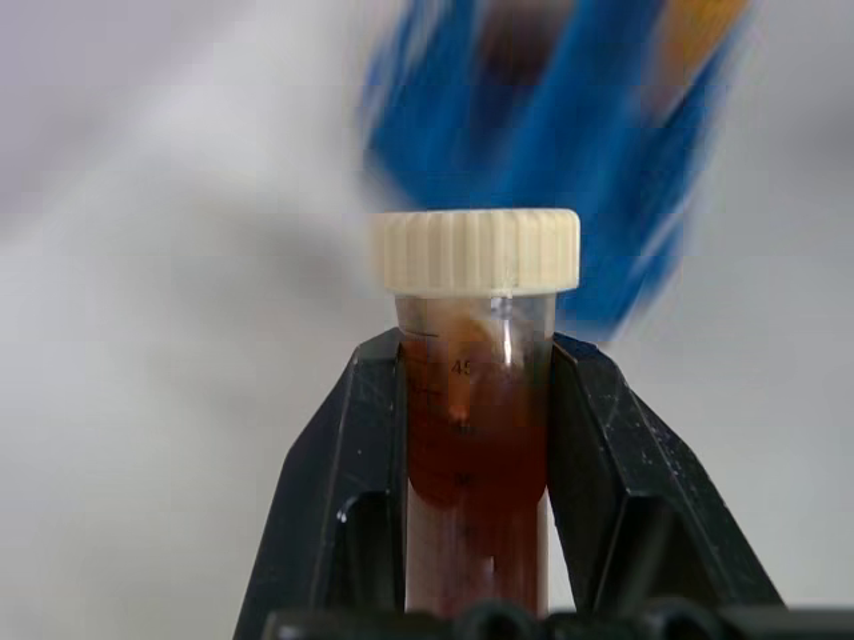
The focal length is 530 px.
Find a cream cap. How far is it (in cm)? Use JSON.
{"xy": [467, 252], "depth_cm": 7.6}
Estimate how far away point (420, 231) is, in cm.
7.7
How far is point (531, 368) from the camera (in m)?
0.082
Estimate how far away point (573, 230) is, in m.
0.080
